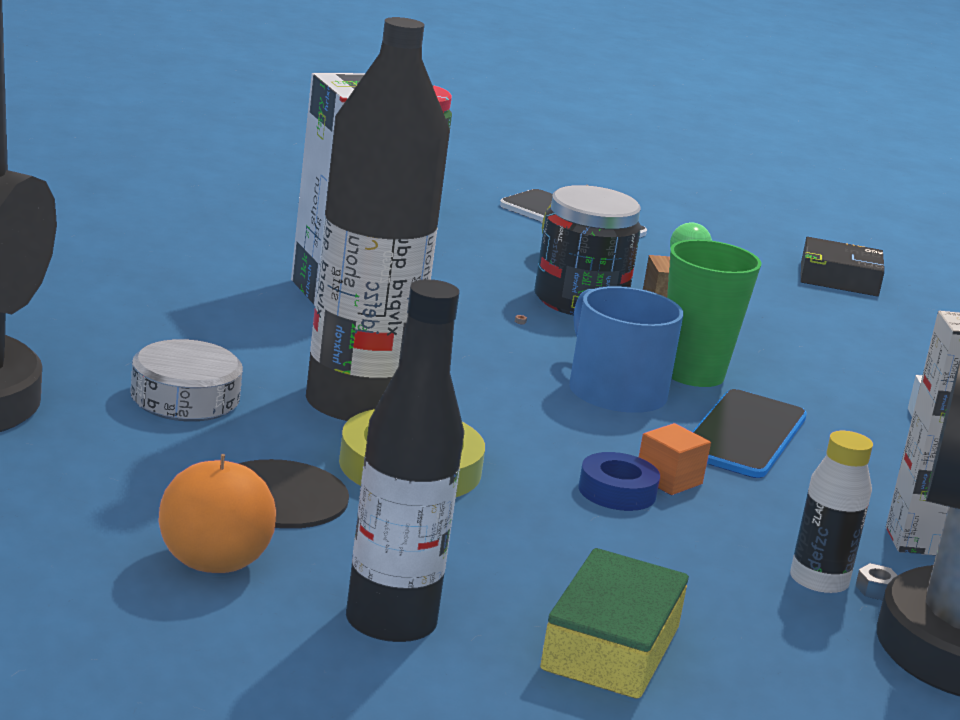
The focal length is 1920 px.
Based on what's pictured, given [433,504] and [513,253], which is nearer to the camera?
[433,504]

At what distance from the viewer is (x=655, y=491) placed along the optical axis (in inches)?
56.94

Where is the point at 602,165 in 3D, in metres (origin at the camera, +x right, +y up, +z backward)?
(0.142, 0.226, -2.234)

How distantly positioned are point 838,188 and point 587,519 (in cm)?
98.1

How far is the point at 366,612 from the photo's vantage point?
122.1cm

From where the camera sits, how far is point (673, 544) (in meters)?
1.396

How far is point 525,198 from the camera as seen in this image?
2058 mm

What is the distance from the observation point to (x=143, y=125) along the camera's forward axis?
7.031ft

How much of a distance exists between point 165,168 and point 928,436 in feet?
3.085

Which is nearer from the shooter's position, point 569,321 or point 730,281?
point 730,281

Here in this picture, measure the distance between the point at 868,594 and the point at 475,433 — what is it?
318 mm

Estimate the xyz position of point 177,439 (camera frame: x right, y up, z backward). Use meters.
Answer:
(-0.227, -0.060, -1.445)

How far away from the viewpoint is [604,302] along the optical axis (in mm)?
1642

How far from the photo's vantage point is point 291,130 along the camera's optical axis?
2.199m

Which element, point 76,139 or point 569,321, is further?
point 76,139

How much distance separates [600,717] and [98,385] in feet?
1.775

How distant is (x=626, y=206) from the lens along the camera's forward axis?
5.818 ft
